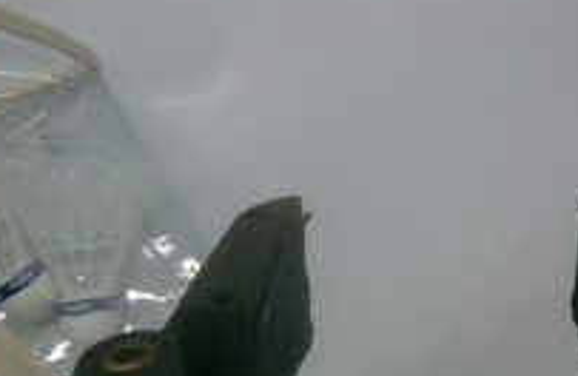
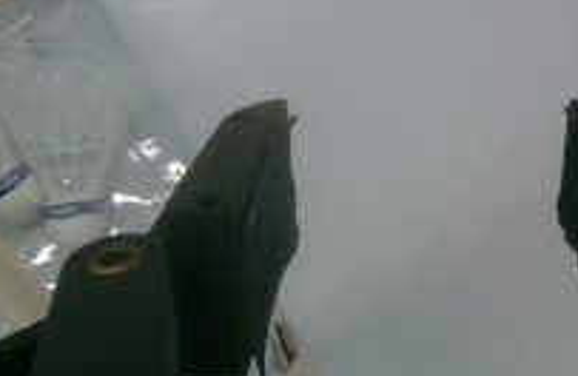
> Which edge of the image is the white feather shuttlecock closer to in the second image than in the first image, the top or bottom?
Top
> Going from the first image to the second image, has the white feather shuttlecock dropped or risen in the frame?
Risen
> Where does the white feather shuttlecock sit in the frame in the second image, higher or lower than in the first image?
Higher
